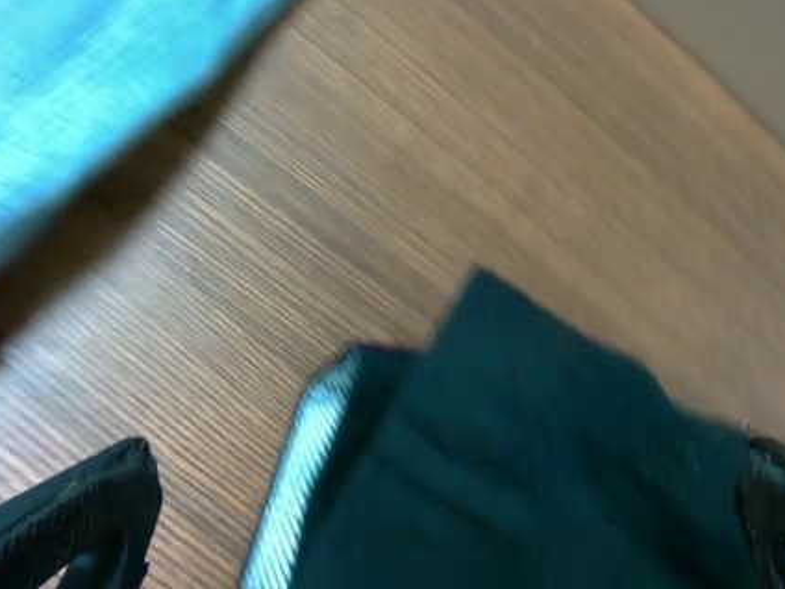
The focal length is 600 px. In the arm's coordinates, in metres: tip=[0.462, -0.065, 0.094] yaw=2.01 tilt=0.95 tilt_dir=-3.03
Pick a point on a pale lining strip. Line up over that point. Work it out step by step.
Pale lining strip: pixel (297, 476)
Spot straight below the gripper: (310, 494)
Offset right in the picture ≈ -0.004 m
Offset up in the picture ≈ 0.005 m
Picture right, in the arm's axes = (cos(yaw), sin(yaw)) = (cos(2.01), sin(2.01)) = (-0.425, 0.905)
Picture up, in the arm's axes = (-sin(yaw), cos(yaw)) = (-0.905, -0.425)
Move = offset right * picture right + offset up * picture up = -0.004 * (-0.425, 0.905) + 0.005 * (-0.905, -0.425) = (-0.003, -0.006) m
Target = tip + move = (0.462, -0.065) + (-0.003, -0.006) = (0.459, -0.071) m
Length of the move = sqrt((-0.003)^2 + (-0.006)^2) = 0.007 m
Lined up before moving (within 0.02 m)? 0.007 < 0.02, so yes
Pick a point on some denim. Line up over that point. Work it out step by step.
Denim: pixel (28, 73)
Spot straight below the gripper: (310, 494)
Offset right in the picture ≈ -0.098 m
Offset up in the picture ≈ 0.110 m
Picture right, in the arm's axes = (cos(yaw), sin(yaw)) = (cos(2.01), sin(2.01)) = (-0.425, 0.905)
Picture up, in the arm's axes = (-sin(yaw), cos(yaw)) = (-0.905, -0.425)
Move = offset right * picture right + offset up * picture up = -0.098 * (-0.425, 0.905) + 0.110 * (-0.905, -0.425) = (-0.058, -0.135) m
Target = tip + move = (0.462, -0.065) + (-0.058, -0.135) = (0.404, -0.200) m
Length of the move = sqrt((-0.058)^2 + (-0.135)^2) = 0.147 m
Lined up before moving (within 0.02 m)? 0.147 >= 0.02, so no
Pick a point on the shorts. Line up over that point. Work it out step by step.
Shorts: pixel (547, 460)
Spot straight below the gripper: (310, 494)
Offset right in the picture ≈ 0.086 m
Offset up in the picture ≈ 0.015 m
Picture right, in the arm's axes = (cos(yaw), sin(yaw)) = (cos(2.01), sin(2.01)) = (-0.425, 0.905)
Picture up, in the arm's axes = (-sin(yaw), cos(yaw)) = (-0.905, -0.425)
Move = offset right * picture right + offset up * picture up = 0.086 * (-0.425, 0.905) + 0.015 * (-0.905, -0.425) = (-0.050, 0.071) m
Target = tip + move = (0.462, -0.065) + (-0.050, 0.071) = (0.412, 0.006) m
Length of the move = sqrt((-0.050)^2 + 0.071^2) = 0.087 m
Lined up before moving (within 0.02 m)? 0.087 >= 0.02, so no
